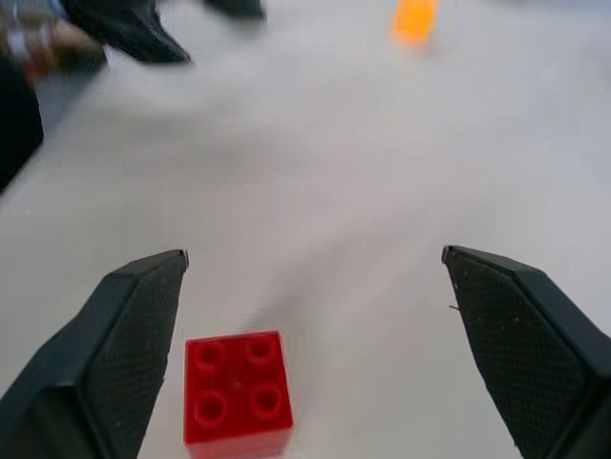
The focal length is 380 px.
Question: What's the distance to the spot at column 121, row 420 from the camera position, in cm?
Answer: roughly 6 cm

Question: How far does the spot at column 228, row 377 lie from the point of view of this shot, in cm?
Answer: roughly 12 cm

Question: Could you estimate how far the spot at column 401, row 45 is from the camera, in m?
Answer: roughly 0.39 m

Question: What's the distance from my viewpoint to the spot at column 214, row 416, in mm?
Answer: roughly 110 mm

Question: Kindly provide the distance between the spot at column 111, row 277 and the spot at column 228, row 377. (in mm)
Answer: roughly 57 mm

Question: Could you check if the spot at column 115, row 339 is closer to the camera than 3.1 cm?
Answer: nope

